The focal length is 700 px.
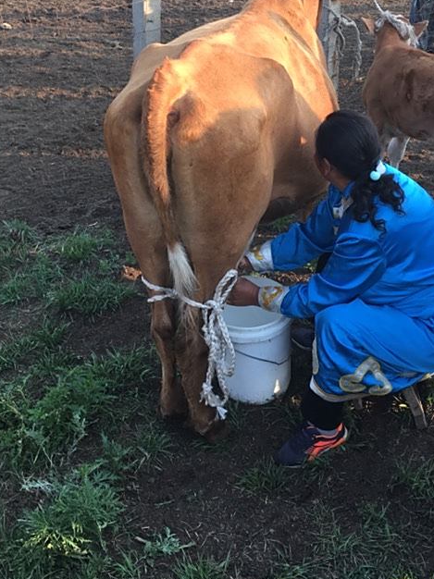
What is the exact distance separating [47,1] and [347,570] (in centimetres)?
794

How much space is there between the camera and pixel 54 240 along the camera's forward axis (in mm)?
4385

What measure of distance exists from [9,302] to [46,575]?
1673mm

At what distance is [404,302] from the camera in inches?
105

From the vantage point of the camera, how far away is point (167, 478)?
291 cm

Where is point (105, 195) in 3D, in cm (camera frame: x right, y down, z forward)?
(-79, -66, 488)

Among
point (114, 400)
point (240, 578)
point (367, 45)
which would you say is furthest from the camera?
point (367, 45)

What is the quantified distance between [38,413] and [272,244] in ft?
4.09

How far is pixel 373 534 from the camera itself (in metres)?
2.66

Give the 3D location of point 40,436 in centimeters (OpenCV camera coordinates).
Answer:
(-73, 61, 296)

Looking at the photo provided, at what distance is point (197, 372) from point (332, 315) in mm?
619

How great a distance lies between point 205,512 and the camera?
278 centimetres

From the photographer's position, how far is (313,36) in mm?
3910

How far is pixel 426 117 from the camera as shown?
4221 millimetres

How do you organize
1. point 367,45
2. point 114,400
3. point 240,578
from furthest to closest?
1. point 367,45
2. point 114,400
3. point 240,578

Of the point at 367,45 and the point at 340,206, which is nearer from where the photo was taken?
the point at 340,206

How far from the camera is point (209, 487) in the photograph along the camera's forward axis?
113 inches

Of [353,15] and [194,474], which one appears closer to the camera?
[194,474]

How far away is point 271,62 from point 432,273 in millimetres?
1135

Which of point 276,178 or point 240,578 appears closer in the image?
point 240,578

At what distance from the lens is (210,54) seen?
8.82 feet

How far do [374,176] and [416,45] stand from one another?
3017 millimetres

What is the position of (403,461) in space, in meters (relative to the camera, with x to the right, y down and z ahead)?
(0.76, 0.70, 2.91)
